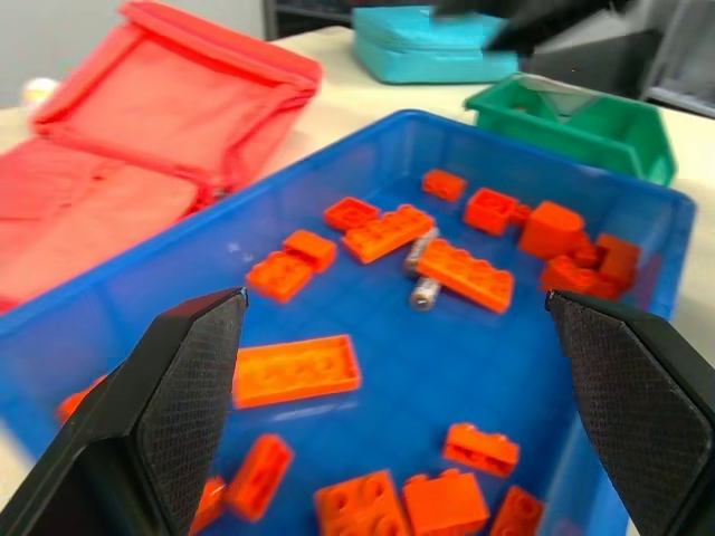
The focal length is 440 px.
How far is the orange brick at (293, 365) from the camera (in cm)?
24.0
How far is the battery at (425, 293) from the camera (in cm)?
28.0
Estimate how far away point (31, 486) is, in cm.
5.1
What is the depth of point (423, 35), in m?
0.58
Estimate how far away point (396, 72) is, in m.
0.60
